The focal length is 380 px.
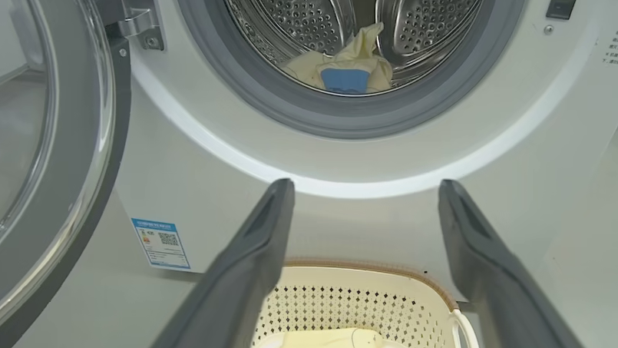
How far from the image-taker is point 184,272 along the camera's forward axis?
652 millimetres

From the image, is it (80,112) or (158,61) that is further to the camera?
(158,61)

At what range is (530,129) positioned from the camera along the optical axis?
359 millimetres

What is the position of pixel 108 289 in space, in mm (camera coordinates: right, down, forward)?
(-300, 173, 633)

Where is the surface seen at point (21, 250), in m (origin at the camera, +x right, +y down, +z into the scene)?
(-0.188, 0.050, 0.278)

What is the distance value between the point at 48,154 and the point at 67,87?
0.057 meters

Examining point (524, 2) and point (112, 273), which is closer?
point (524, 2)

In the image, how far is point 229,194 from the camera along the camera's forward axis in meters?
0.499

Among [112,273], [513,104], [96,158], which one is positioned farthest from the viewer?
[112,273]

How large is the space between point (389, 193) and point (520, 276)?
1.272 feet

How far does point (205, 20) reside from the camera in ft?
1.240

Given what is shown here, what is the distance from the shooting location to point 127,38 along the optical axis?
1.315ft

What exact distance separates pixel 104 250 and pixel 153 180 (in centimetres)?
25.5

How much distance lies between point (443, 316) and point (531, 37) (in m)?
0.330

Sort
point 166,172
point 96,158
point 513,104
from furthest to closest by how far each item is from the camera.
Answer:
point 166,172, point 513,104, point 96,158

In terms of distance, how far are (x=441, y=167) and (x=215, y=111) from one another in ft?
0.886

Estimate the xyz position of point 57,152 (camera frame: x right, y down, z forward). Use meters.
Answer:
(-0.182, -0.017, 0.300)

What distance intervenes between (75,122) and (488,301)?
11.70 inches

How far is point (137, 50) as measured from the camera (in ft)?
1.344

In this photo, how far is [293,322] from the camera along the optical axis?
538 millimetres

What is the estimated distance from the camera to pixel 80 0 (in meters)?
0.232

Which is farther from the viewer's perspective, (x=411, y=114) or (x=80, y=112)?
(x=411, y=114)

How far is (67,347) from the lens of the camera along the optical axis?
0.570 meters
